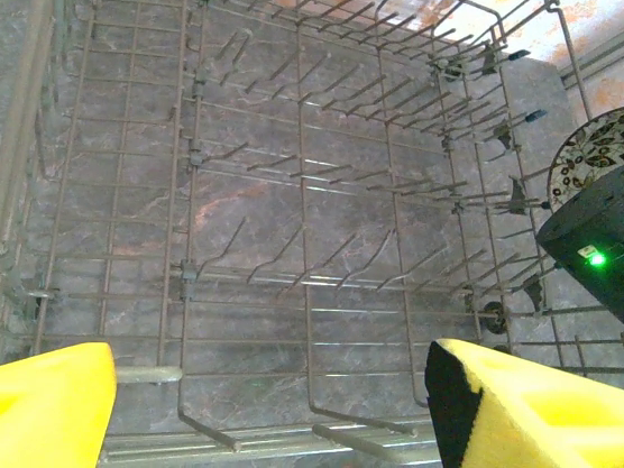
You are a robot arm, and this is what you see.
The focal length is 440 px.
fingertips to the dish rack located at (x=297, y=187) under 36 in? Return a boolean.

true

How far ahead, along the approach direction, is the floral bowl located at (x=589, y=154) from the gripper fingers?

27 cm

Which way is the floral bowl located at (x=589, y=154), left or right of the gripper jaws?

right

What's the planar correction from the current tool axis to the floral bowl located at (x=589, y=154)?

26 cm right, 5 cm down

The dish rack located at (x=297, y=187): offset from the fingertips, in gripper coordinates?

3 cm right, 12 cm down, 36 cm forward

